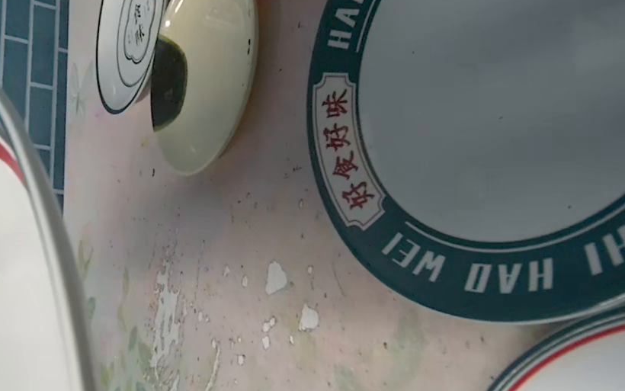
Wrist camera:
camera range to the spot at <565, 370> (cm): 18.6
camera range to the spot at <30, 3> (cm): 73.9
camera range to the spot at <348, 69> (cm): 27.0
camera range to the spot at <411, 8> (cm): 25.2
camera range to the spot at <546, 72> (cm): 21.0
